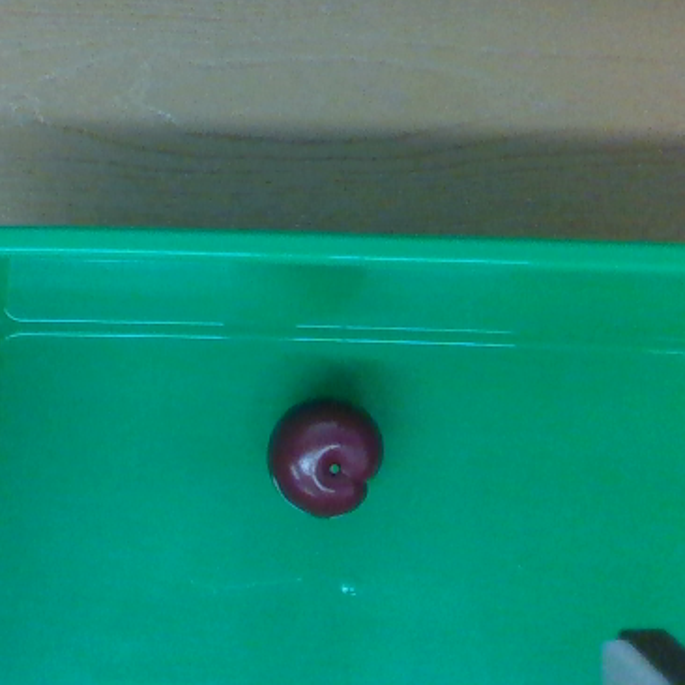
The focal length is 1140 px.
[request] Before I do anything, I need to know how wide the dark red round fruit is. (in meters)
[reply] approximately 0.047 metres
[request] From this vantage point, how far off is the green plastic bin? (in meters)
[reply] approximately 0.539 metres
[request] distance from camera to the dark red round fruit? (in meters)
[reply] approximately 0.497 metres
